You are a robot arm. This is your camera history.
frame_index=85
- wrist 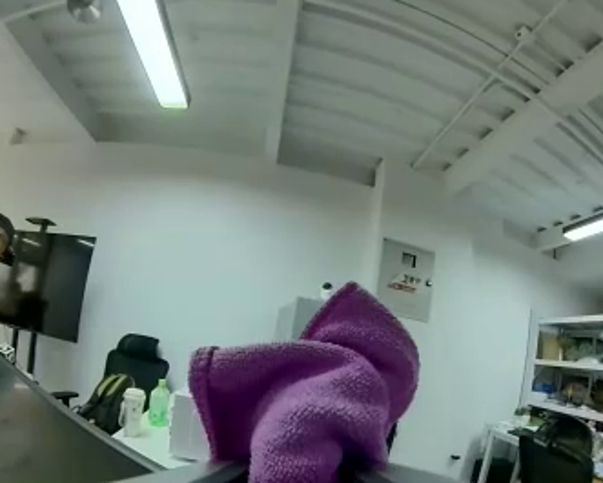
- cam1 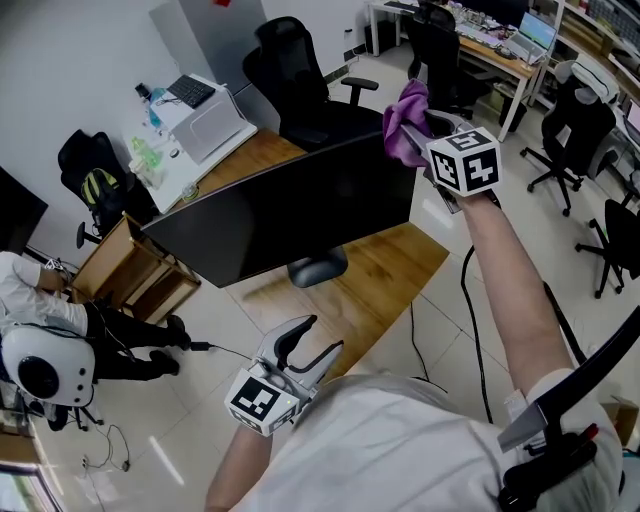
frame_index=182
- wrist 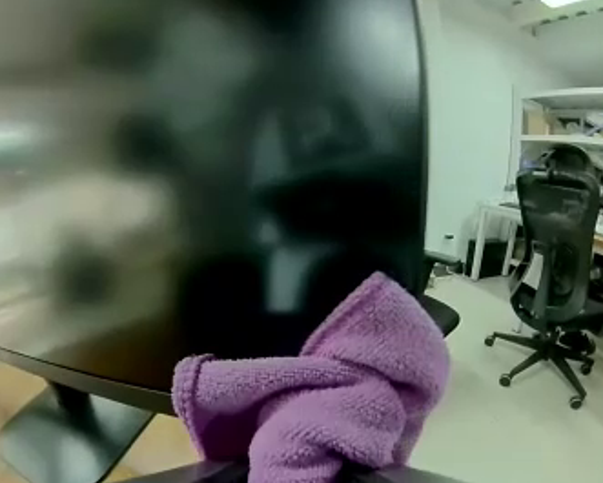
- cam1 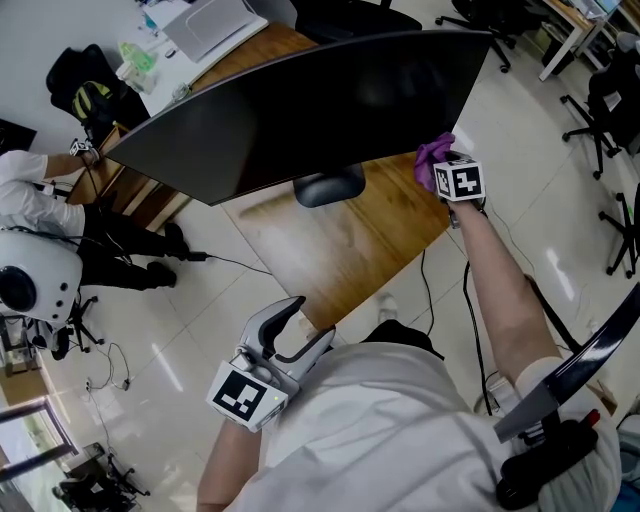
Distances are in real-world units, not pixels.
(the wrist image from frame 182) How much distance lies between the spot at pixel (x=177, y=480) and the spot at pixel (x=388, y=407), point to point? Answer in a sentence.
The estimated distance from the spot at pixel (x=388, y=407) to the spot at pixel (x=177, y=480) is 0.2 ft.

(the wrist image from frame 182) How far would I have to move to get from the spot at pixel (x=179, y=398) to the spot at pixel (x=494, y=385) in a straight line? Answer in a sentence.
The spot at pixel (x=179, y=398) and the spot at pixel (x=494, y=385) sit about 4.8 ft from each other.

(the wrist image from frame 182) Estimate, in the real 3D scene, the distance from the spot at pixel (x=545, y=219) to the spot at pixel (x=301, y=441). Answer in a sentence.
The spot at pixel (x=545, y=219) and the spot at pixel (x=301, y=441) sit about 4.4 ft from each other.

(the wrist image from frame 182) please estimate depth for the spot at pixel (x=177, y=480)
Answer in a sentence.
The distance between the lens and the spot at pixel (x=177, y=480) is 0.2 ft.

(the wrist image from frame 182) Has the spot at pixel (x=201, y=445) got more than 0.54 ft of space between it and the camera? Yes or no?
No.

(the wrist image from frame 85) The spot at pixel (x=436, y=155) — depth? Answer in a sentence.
The camera sees the spot at pixel (x=436, y=155) at a depth of 6.9 ft.

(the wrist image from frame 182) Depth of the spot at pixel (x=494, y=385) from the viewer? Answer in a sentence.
The z-distance from the camera to the spot at pixel (x=494, y=385) is 3.3 ft.

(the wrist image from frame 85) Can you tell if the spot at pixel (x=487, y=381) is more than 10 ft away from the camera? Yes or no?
No.

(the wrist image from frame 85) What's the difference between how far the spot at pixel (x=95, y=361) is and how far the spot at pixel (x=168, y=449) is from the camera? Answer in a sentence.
The spot at pixel (x=95, y=361) sits deeper in the scene than the spot at pixel (x=168, y=449), by 2.7 ft.

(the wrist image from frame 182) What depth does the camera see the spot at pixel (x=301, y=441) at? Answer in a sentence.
The camera's distance to the spot at pixel (x=301, y=441) comes out to 0.2 ft.

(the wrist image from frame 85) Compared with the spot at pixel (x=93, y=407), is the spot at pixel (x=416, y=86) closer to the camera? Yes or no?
No.

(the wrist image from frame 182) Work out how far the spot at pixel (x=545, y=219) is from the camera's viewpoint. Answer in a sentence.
The z-distance from the camera to the spot at pixel (x=545, y=219) is 3.1 ft.

